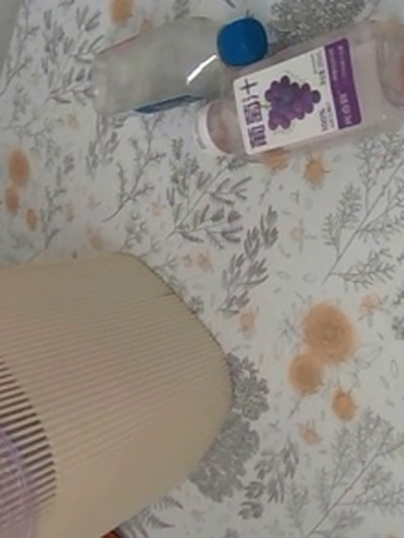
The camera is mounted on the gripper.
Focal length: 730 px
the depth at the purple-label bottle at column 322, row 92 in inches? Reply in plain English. I'd say 18.3 inches.
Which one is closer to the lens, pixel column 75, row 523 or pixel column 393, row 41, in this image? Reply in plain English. The nearer one is pixel column 393, row 41.
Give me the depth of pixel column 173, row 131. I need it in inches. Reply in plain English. Approximately 24.2 inches.
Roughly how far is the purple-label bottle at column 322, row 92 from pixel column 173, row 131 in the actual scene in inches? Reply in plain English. They're about 7.1 inches apart.
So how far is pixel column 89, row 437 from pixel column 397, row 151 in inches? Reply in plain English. It's about 11.2 inches.
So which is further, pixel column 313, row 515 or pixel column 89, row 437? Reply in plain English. Pixel column 313, row 515, by depth.
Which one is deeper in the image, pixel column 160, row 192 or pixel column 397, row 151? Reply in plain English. pixel column 160, row 192
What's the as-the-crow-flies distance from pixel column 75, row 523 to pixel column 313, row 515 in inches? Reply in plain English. Looks like 7.7 inches.
